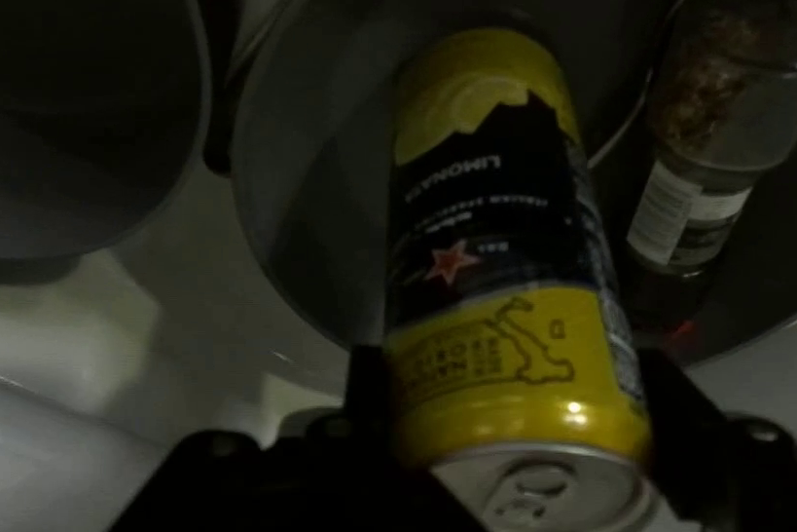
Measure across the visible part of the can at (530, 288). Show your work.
Actual size: about 5.1 cm
Endpoints: (385, 316), (614, 273)
Size in the image = sqrt((614 - 385)^2 + (316 - 273)^2) = 233 px
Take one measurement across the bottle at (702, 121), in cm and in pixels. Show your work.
Actual size: about 4.1 cm
Endpoints: (646, 100), (789, 154)
Size in the image = sqrt((789 - 646)^2 + (154 - 100)^2) = 153 px
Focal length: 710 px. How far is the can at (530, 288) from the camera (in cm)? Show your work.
Distance = focal length * actual size / size in the image = 710 * 5.1 / 233 = 15.5 cm
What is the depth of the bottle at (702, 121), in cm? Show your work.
Distance = focal length * actual size / size in the image = 710 * 4.1 / 153 = 19.0 cm
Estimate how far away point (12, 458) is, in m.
0.22
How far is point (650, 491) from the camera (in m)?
0.14
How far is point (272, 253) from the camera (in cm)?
24.4
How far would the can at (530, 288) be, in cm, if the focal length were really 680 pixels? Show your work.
Distance = focal length * actual size / size in the image = 680 * 5.1 / 233 = 14.9 cm
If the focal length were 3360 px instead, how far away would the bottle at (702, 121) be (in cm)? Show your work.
Distance = focal length * actual size / size in the image = 3360 * 4.1 / 153 = 90.0 cm
